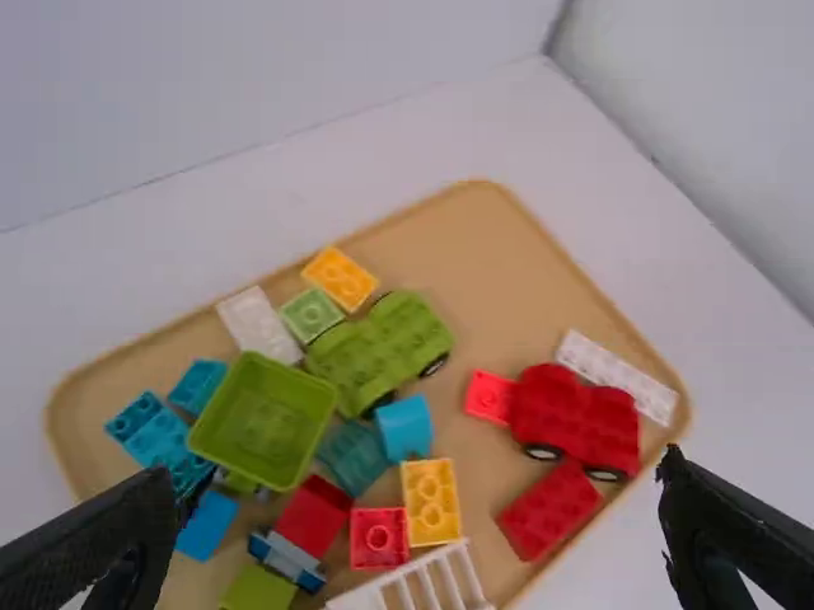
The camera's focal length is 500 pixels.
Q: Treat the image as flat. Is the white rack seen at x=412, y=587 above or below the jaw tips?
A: below
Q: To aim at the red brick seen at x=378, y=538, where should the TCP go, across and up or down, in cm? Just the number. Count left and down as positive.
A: +2.3, +16.9
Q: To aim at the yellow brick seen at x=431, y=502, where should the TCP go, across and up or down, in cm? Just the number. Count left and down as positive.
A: -0.8, +16.2
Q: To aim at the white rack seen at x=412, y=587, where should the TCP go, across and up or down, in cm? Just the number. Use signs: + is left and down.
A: +0.3, +19.1
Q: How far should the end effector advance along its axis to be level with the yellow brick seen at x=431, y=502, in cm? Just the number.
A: 14.6
